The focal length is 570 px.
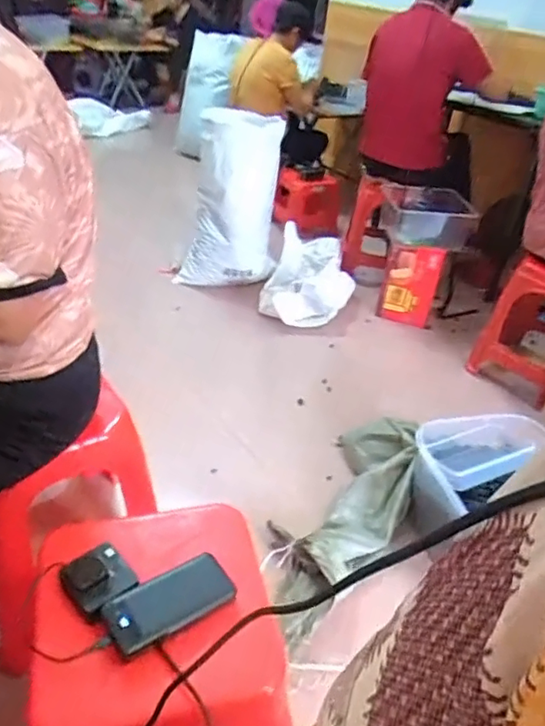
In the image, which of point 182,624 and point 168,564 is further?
point 168,564

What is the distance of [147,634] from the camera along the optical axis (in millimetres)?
665

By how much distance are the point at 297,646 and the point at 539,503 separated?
108.6 centimetres

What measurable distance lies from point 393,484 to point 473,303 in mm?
1298

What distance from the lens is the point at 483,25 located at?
240.0 centimetres

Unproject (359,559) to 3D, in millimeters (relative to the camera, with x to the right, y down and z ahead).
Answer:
(199, 452, 1312)

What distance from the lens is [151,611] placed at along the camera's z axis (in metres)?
0.68

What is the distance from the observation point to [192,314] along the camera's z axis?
2153 millimetres

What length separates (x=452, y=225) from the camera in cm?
219.4

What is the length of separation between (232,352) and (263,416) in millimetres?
255

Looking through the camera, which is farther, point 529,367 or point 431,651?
point 529,367

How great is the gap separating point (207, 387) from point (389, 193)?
3.528 ft

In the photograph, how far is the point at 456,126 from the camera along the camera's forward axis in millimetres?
2596

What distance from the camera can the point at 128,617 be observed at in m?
0.66

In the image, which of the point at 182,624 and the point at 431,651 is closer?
the point at 431,651

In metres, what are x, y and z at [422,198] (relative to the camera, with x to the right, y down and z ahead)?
(0.579, -0.636, 2.195)

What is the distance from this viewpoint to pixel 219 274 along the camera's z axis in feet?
7.97

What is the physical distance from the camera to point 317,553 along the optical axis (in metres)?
1.25

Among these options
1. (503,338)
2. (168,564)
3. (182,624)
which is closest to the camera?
(182,624)

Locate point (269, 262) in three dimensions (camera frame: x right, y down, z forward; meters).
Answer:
(-0.015, -0.442, 2.511)

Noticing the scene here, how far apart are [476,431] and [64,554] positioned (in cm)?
107.2

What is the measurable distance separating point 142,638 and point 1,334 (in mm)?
411

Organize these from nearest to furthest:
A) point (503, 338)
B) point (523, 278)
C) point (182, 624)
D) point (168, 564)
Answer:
point (182, 624) → point (168, 564) → point (523, 278) → point (503, 338)
